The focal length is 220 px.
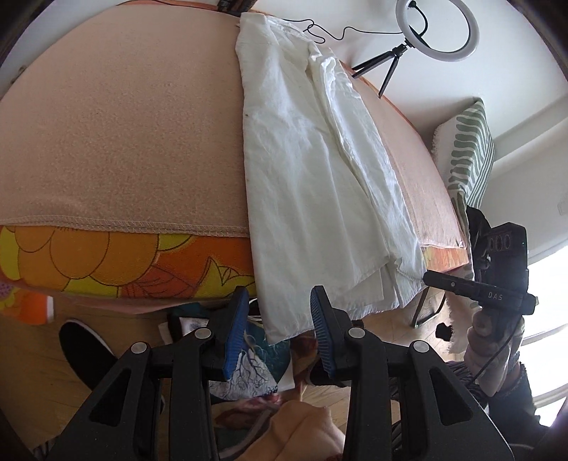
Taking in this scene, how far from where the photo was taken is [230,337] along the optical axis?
0.244 ft

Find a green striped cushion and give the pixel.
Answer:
[469,148]

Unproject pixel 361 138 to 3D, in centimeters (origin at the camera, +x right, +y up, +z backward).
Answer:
(11.4, 13.4, -26.7)

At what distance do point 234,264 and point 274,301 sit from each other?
1.39 inches

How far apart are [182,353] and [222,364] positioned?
0.015m

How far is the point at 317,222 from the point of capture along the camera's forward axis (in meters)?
0.166

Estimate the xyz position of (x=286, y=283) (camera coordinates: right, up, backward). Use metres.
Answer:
(0.004, -0.031, -0.135)

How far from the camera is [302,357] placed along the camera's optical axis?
496 millimetres

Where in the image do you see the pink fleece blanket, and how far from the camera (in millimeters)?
(116, 134), 112 millimeters

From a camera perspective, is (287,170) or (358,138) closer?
(287,170)

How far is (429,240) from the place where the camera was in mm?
330

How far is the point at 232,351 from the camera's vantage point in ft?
0.237

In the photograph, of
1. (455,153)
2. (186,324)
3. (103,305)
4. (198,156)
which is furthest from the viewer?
(455,153)

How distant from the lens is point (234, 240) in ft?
0.465

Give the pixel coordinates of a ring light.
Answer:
[436, 31]

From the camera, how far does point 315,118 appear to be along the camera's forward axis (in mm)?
225

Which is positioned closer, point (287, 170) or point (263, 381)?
point (287, 170)

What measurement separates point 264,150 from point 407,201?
0.268m

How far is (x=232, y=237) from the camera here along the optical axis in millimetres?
141

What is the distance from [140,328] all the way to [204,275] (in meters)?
0.388
